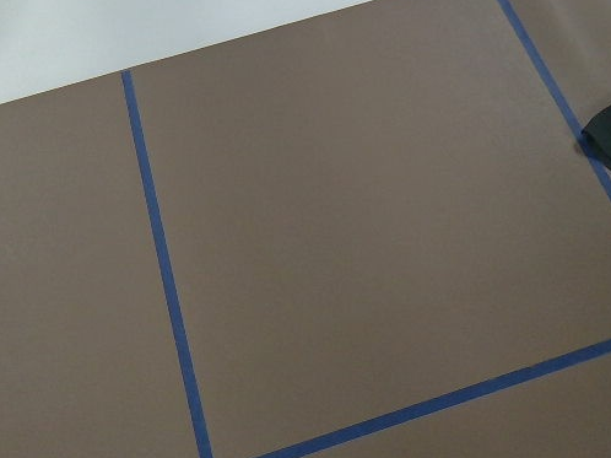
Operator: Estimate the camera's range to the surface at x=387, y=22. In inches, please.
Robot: approx. 23.3 inches
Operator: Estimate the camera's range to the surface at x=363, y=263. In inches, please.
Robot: approx. 19.8 inches
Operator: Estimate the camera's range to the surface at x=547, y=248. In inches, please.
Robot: approx. 19.6 inches
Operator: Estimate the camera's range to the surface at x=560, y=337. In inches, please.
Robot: approx. 18.5 inches
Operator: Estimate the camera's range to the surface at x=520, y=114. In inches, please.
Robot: approx. 21.5 inches
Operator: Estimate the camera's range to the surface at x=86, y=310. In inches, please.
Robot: approx. 19.8 inches
